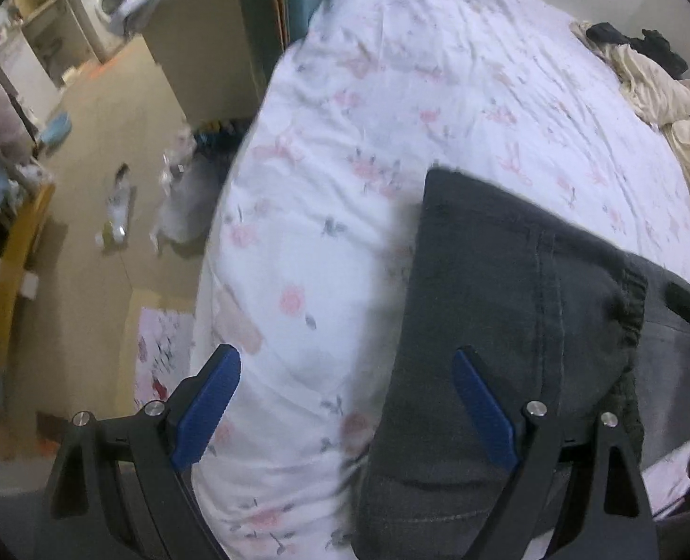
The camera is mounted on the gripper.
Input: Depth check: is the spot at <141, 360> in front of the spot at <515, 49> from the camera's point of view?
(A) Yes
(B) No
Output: B
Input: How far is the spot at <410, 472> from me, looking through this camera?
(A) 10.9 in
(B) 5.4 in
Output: B
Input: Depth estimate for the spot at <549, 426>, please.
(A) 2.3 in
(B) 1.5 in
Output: A
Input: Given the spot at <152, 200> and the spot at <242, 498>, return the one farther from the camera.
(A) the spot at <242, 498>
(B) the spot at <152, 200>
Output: B
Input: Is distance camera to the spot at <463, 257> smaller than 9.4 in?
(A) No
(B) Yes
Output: B
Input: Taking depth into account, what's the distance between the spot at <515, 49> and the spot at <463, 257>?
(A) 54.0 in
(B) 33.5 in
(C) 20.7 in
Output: C
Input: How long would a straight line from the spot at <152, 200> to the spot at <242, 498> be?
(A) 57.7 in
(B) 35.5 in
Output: B
